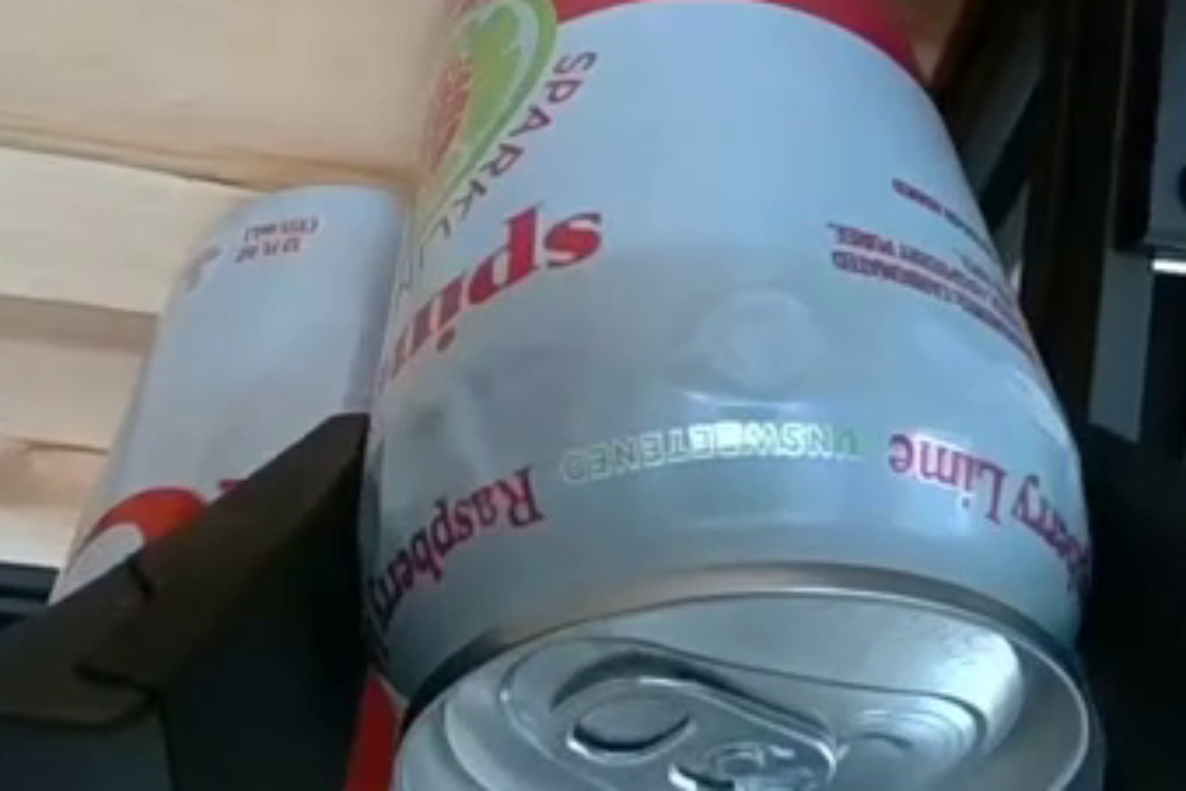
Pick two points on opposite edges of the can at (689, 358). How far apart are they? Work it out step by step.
True size ≈ 5.4 cm
Edge pixels: (383, 364), (1030, 352)
Size in the image = √((1030 − 383)² + (364 − 352)²) = 647 px
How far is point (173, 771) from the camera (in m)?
0.063
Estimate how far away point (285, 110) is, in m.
0.188
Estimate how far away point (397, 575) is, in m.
0.085
